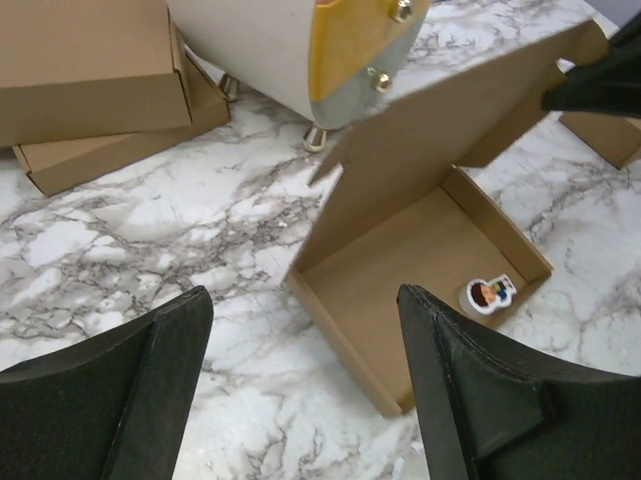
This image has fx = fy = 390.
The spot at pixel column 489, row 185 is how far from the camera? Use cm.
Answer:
around 43.2 cm
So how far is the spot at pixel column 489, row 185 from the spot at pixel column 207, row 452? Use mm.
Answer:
around 374 mm
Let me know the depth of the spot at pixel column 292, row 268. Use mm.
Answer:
around 291 mm
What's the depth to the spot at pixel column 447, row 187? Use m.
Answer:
around 0.397 m
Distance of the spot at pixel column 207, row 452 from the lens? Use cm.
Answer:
around 28.0 cm
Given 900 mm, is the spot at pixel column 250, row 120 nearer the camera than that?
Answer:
yes
